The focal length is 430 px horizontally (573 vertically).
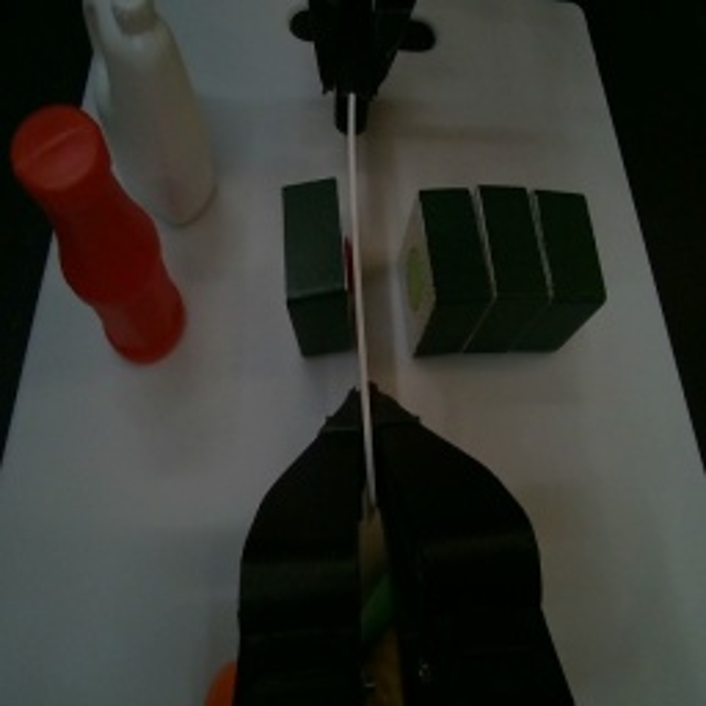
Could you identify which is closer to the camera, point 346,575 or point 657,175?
point 346,575

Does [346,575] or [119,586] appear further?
[119,586]

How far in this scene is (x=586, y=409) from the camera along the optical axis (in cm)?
19.4

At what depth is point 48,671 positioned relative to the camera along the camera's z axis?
0.15 meters

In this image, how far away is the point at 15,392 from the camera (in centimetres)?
17.4

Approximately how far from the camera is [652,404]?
0.20 metres

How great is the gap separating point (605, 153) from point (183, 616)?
0.26 meters

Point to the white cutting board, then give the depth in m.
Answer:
(632,304), 0.206 m

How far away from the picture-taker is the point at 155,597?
0.16 metres

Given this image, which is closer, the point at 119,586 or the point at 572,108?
the point at 119,586

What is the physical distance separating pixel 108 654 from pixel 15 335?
0.10 metres

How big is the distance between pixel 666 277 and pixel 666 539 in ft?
0.32

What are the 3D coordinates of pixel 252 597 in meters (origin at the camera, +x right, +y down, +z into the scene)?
(-0.017, 0.030, 0.070)

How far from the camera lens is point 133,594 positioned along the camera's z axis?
162 mm

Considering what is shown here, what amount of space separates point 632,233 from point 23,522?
289mm

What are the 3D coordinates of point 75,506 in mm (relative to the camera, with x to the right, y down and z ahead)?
(-108, 44, 167)

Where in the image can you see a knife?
[359,277]

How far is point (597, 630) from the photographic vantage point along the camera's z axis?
174mm

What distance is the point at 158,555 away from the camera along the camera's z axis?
165mm
